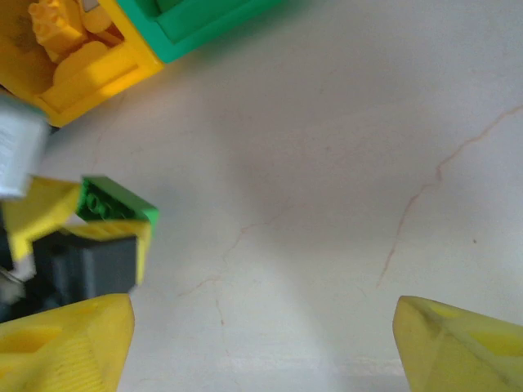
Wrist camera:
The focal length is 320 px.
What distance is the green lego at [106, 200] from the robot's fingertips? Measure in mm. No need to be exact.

approximately 175 mm

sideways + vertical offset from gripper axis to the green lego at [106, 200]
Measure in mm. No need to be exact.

left: 111 mm, down: 32 mm

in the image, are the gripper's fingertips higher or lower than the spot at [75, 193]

lower

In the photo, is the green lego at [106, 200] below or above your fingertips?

above

